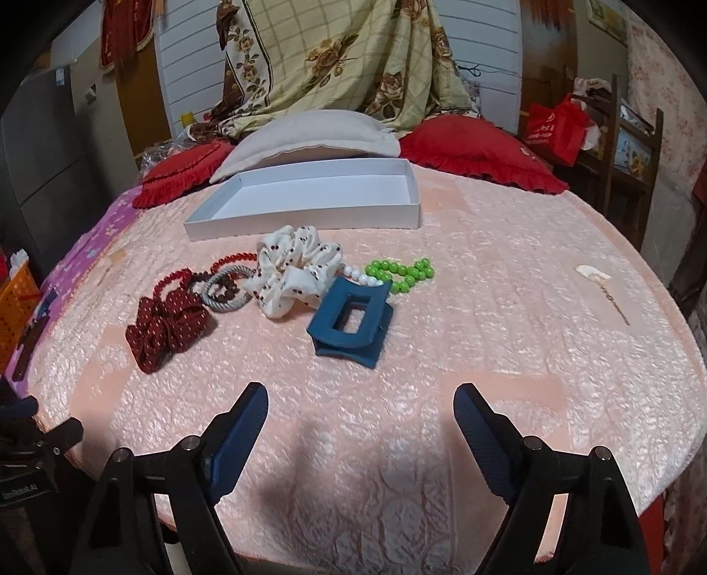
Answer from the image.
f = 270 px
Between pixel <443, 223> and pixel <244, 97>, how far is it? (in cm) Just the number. 111.6
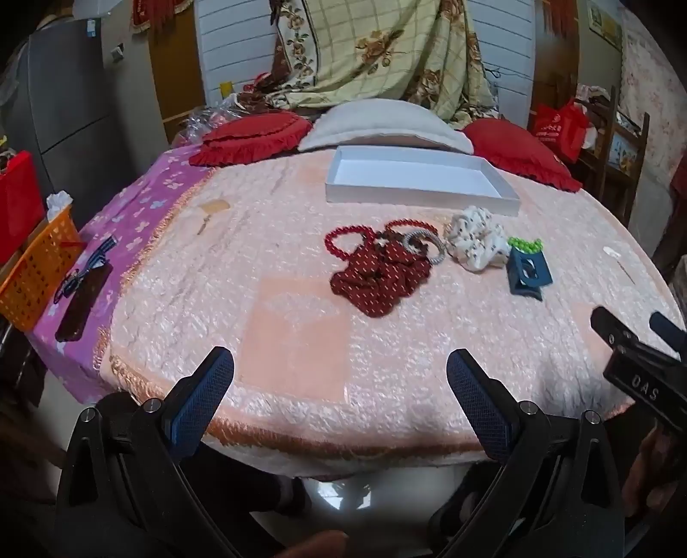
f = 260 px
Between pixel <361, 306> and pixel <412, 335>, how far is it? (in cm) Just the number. 5.6
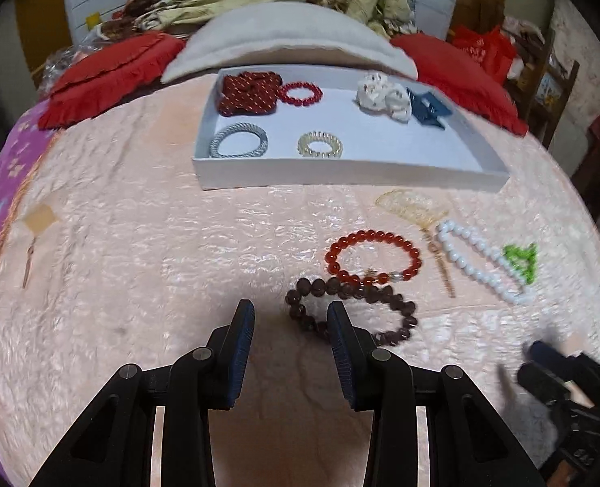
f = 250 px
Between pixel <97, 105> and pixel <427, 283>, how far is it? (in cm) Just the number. 49.2
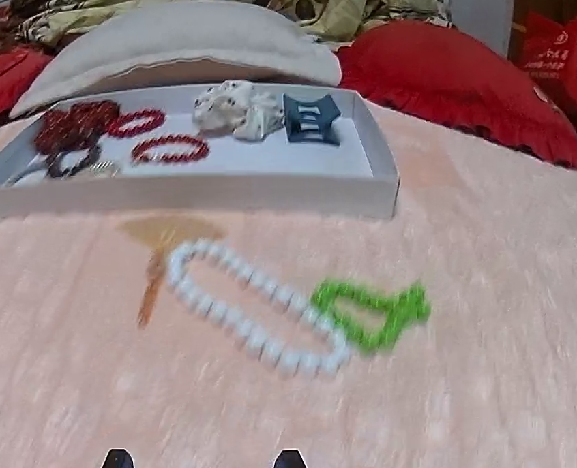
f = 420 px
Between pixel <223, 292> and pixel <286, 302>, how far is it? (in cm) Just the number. 3.5
